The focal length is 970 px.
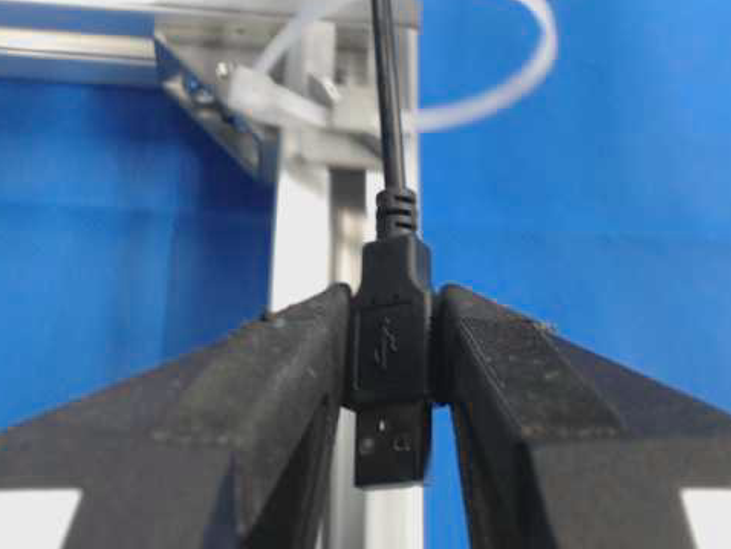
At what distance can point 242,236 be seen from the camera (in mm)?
224

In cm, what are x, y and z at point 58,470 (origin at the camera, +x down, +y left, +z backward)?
(1.5, 2.3, -7.5)

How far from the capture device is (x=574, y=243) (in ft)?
0.771

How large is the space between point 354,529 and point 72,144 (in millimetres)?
118

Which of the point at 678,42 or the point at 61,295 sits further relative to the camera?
the point at 678,42

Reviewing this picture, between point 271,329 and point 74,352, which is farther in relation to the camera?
point 74,352

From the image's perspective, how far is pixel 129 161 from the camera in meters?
0.230

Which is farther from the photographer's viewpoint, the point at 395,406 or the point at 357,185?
the point at 357,185

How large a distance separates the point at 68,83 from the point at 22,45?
15 millimetres

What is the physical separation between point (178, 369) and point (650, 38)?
8.27 inches

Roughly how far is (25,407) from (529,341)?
124 mm

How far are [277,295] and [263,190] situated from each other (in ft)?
0.156

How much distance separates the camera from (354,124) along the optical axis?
201 mm

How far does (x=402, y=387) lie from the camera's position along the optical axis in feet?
0.493

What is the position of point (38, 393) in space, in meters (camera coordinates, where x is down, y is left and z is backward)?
(0.025, 0.067, -0.201)

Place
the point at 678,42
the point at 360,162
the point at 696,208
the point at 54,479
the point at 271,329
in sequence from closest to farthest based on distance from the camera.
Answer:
the point at 54,479 → the point at 271,329 → the point at 360,162 → the point at 696,208 → the point at 678,42

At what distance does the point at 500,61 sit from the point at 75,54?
10.8cm

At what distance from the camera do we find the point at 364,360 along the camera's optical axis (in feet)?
0.506

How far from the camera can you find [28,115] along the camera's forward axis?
0.233 m

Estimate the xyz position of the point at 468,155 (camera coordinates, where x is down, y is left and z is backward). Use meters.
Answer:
(-0.030, -0.026, -0.243)

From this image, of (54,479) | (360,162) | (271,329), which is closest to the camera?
(54,479)

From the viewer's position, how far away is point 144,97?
240 mm

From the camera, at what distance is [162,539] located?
6.7cm
